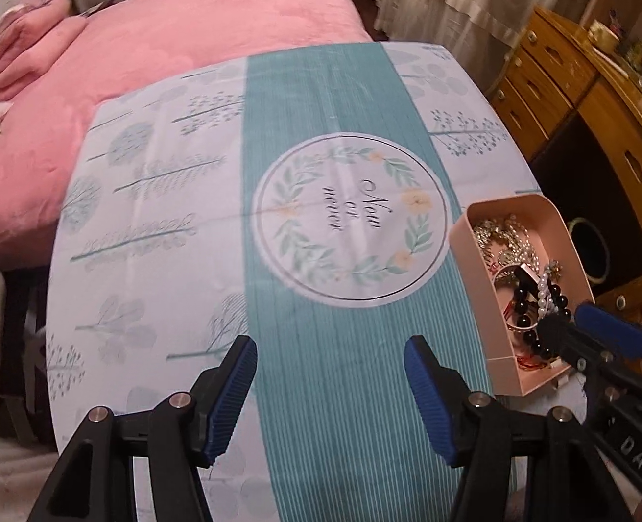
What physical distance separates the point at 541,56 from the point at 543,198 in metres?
0.82

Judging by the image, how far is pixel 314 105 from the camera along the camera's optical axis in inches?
14.18

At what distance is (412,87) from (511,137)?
16.3cm

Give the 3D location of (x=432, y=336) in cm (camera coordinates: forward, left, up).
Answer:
(25.6, -10.1, -6.9)

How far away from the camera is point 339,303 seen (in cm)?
26.9

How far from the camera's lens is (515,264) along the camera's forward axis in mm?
245

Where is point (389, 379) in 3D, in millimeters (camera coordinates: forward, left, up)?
(244, -59, -103)

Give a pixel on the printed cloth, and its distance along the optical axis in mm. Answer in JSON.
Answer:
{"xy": [340, 97], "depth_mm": 365}

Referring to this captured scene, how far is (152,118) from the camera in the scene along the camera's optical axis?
1.209 feet

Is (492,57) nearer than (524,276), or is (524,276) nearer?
(524,276)

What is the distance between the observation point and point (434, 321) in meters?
0.26

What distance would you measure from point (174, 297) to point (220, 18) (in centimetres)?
97.5

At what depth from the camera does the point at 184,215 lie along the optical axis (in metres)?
0.30

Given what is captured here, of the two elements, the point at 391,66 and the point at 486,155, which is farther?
the point at 391,66

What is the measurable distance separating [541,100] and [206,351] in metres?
1.11

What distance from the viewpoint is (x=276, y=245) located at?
0.29 m

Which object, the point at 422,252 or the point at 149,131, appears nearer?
the point at 422,252

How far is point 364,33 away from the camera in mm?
672
